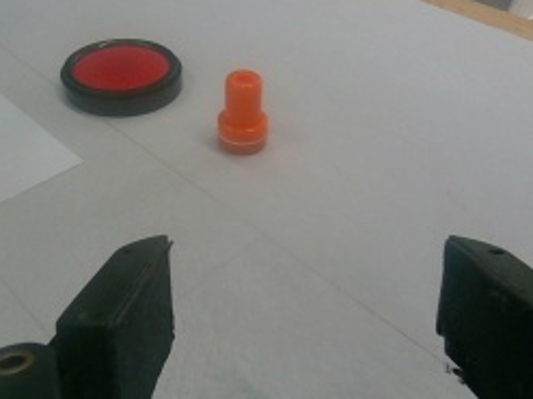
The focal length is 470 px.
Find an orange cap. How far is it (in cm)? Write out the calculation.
Position in the image: (240, 119)
Edge pixels: (242, 70), (242, 154)
Apparent size = 154 - 70 = 84 px
Real size: about 4.1 cm
Depth = focal length * real size / apparent size = 470 * 4.1 / 84 = 22.9 cm
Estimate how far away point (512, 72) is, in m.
0.322
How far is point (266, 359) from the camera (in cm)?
16.7
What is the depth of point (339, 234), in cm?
21.0
